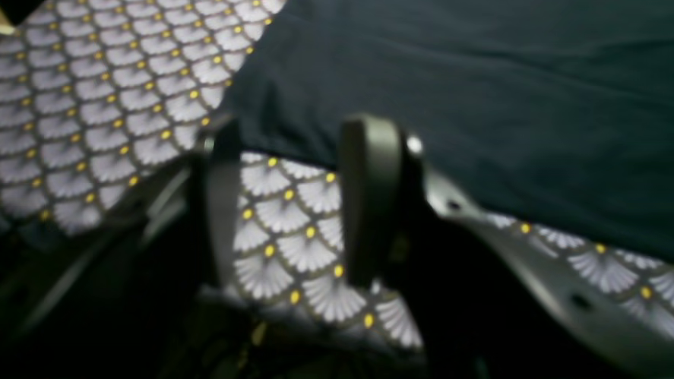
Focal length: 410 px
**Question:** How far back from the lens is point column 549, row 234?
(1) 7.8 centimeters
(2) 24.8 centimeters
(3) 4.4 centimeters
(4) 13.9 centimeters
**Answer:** (2) 24.8 centimeters

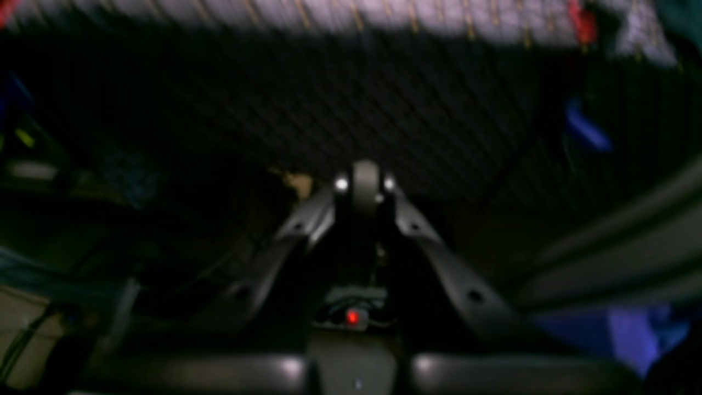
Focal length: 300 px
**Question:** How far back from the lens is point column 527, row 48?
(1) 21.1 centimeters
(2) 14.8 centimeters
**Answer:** (1) 21.1 centimeters

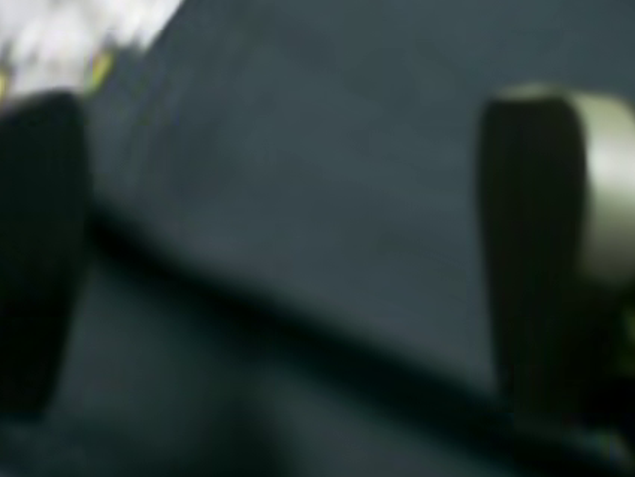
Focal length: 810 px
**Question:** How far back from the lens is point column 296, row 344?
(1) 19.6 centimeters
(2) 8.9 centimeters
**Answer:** (1) 19.6 centimeters

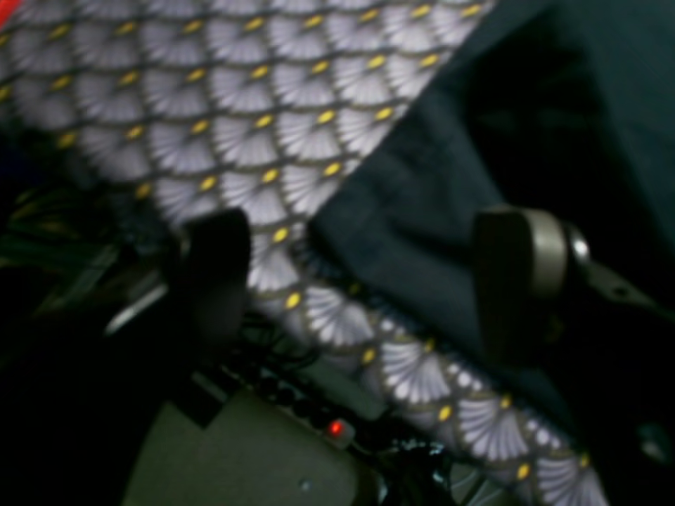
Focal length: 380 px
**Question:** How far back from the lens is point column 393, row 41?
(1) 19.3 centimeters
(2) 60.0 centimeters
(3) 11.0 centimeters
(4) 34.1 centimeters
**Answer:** (1) 19.3 centimeters

